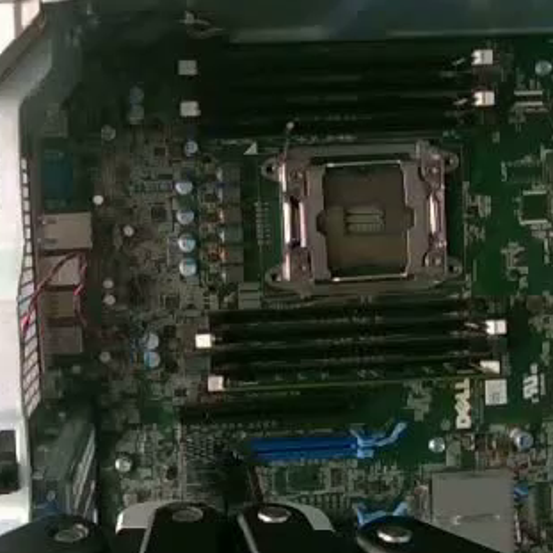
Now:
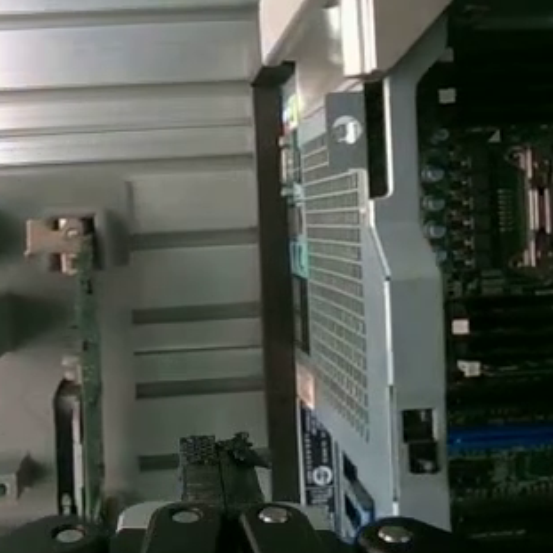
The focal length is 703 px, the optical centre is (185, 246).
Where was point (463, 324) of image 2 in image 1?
[205, 338]
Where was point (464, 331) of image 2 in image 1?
[207, 345]
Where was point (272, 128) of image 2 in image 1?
hidden
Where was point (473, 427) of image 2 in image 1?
[229, 441]
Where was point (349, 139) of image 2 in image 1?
out of view
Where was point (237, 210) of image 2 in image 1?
hidden
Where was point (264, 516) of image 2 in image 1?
on the gripper
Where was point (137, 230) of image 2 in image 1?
out of view
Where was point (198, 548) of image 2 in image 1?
on the gripper
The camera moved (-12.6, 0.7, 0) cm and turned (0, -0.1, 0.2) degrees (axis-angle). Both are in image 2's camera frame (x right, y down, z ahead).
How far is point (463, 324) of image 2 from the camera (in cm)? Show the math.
Same point in image 1: (205, 338)
Lens distortion: small
Without the rotation = (205, 338) rotated by (0, 0.1, -0.2) degrees = (207, 338)
Disparity in x = 207 - 463 = -256 px
Pixels from centre = 207 - 185 = 22 px
Depth = (focal length * move right - pixels from centre * move ahead) / disparity = (703 * (-12.6) - 22 * 0) / (-256) = (-8857.8 - 0) / (-256) = -8857.8 / (-256) = 34.6 cm
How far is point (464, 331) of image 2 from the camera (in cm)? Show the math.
Same point in image 1: (207, 345)
Lens distortion: small
Without the rotation = (207, 345) rotated by (0, 0.1, -0.2) degrees = (209, 345)
Disparity in x = 209 - 464 = -255 px
Pixels from centre = 209 - 185 = 24 px
Depth = (focal length * move right - pixels from centre * move ahead) / disparity = (703 * (-12.6) - 24 * 0) / (-255) = (-8857.8 - 0) / (-255) = -8857.8 / (-255) = 34.7 cm
